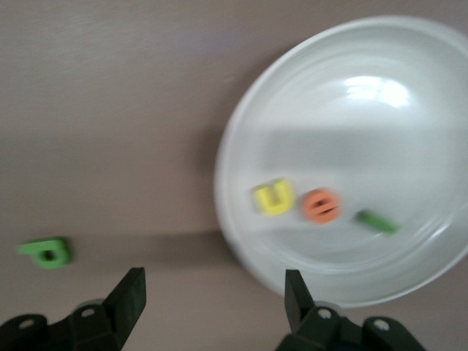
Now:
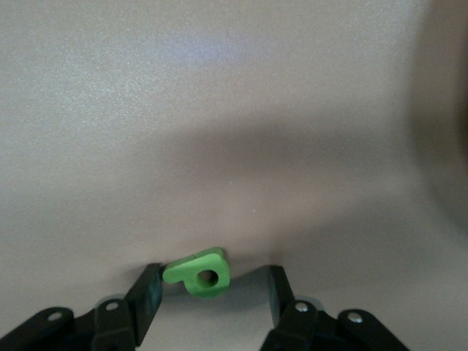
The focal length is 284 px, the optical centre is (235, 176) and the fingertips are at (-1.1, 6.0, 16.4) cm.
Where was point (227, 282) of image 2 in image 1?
[61, 261]
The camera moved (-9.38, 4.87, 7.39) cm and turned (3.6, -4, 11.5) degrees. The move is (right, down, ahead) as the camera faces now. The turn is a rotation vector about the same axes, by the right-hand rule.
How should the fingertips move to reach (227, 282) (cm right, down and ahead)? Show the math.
Same point in image 1: (61, 261)
Lens distortion: small
Corrected for the turn = (61, 261) rotated by (-3.6, 4, -11.5) degrees = (105, 308)
Parallax in x = 105 - 227 = -122 px
Pixels from centre = 105 - 235 = -130 px
Depth = (focal length * move right - pixels from centre * move ahead) / parallax = (284 * (-9.38) - (-130) * 7.39) / (-122) = (-2663.92 - (-960.7)) / (-122) = -1703.22 / (-122) = 14.0 cm
Right of the camera = (x - centre x) * depth / focal length = (227 - 235) * 14.0 / 284 = -0.4 cm
Down from the camera = (y - centre y) * depth / focal length = (282 - 176) * 14.0 / 284 = 5.2 cm
From the fingertips = (right, down, depth) - fingertips = (-0.4, 5.2, 14.0) - (-1.1, 6.0, 16.4) = (0.7, -0.8, -2.4) cm
Between the fingers? maybe
